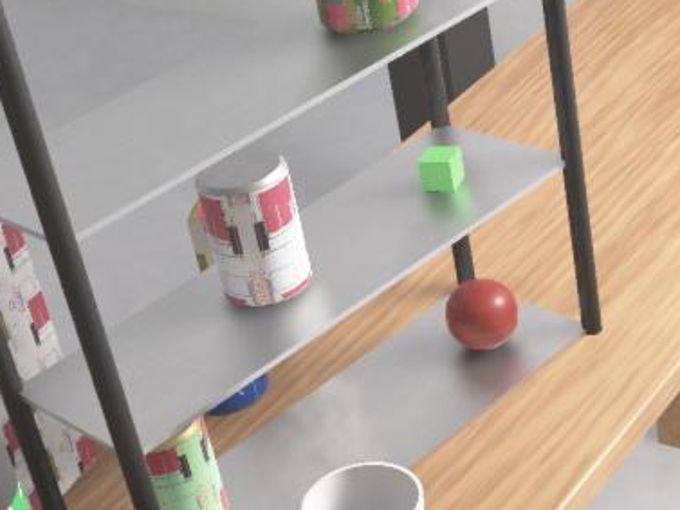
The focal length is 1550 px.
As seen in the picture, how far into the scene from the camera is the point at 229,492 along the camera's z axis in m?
1.343

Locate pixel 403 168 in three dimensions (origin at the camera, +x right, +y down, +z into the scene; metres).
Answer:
(0.058, -0.079, 1.420)

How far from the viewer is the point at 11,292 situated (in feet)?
4.301

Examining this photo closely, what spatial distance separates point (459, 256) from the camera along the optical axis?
1.549m

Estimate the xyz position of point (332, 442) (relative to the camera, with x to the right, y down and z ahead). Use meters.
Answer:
(-0.006, 0.168, 1.380)

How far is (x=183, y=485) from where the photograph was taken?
125.3cm

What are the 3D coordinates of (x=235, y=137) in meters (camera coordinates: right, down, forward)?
(-0.075, -0.084, 1.110)

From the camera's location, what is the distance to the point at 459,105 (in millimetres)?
1954

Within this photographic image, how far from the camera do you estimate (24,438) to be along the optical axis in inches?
48.24

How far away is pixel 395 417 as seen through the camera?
1.395m

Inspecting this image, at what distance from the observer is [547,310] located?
150.1 centimetres

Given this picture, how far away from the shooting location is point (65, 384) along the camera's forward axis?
1.206 meters
